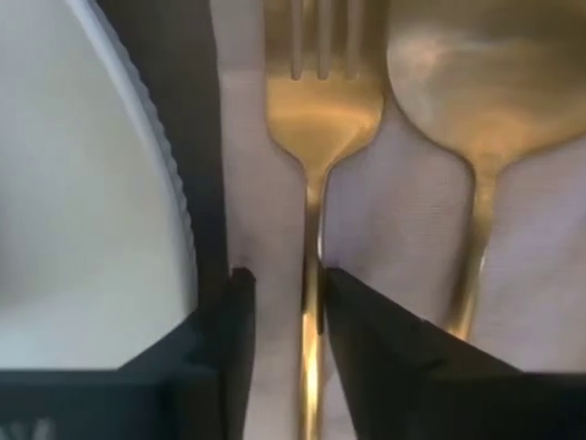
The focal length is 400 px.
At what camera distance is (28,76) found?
0.09 metres

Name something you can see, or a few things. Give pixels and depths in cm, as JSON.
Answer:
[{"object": "napkin", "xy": [405, 245], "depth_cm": 9.7}, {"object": "gold fork", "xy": [315, 110], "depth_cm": 9.1}]

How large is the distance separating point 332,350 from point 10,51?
0.352 feet

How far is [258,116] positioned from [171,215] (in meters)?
0.03

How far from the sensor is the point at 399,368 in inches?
2.58

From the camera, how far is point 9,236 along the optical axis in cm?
10.7

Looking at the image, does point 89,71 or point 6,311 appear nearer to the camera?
point 89,71

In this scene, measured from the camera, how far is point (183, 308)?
10.3cm

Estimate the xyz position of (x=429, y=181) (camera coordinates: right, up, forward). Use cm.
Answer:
(3.0, 0.9, 9.2)

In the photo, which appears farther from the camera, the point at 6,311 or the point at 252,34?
the point at 6,311

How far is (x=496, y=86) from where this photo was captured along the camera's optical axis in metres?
0.08

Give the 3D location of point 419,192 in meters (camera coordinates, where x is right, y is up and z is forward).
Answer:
(0.029, 0.006, 0.093)

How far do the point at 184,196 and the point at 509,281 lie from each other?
82 mm

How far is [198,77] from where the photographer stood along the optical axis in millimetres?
90

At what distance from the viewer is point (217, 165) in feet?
0.32

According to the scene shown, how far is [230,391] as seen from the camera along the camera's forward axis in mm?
62

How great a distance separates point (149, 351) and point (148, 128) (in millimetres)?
53

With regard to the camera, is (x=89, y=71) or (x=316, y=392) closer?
(x=89, y=71)
